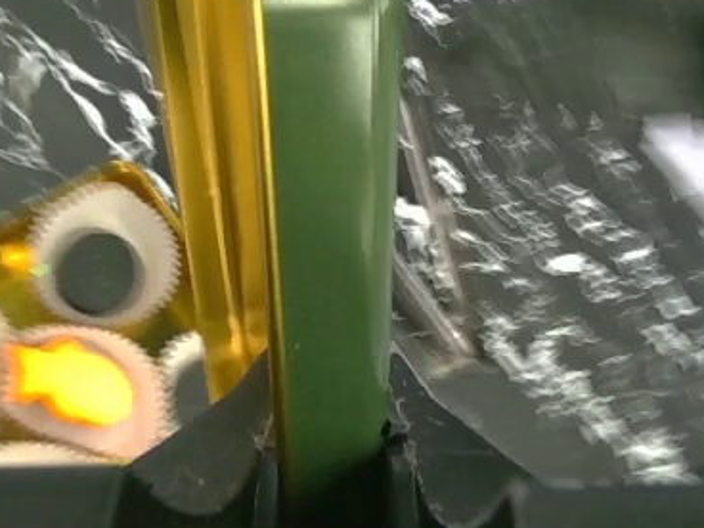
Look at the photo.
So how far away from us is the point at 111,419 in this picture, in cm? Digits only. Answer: 37
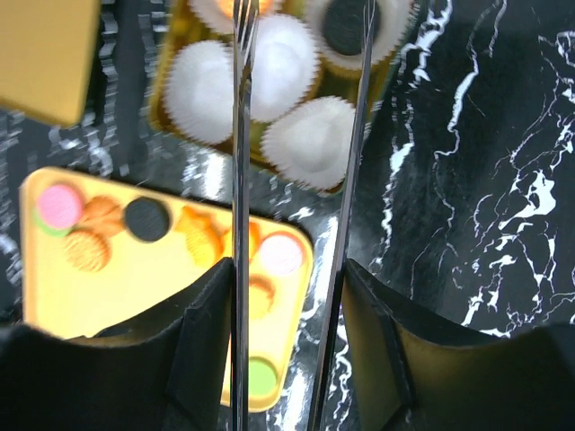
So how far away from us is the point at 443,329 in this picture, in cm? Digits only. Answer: 7
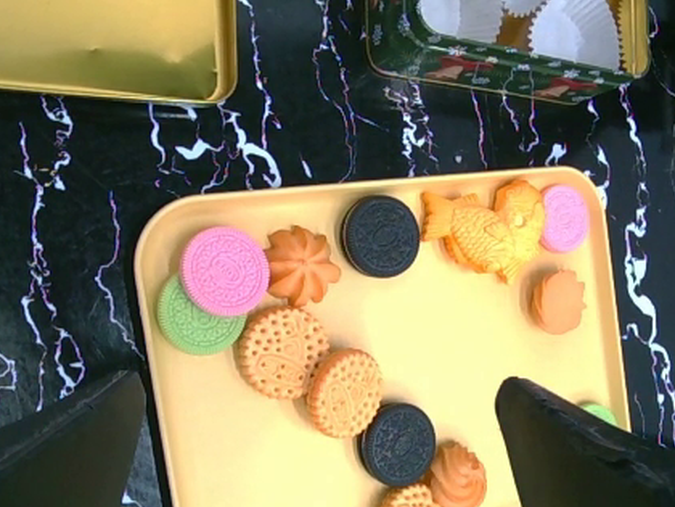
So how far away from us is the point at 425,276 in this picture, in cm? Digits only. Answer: 37
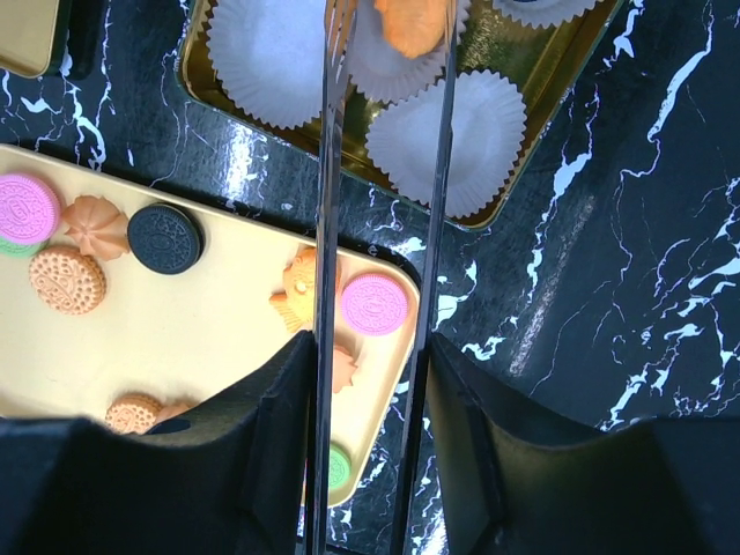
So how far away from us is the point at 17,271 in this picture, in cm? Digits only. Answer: 31
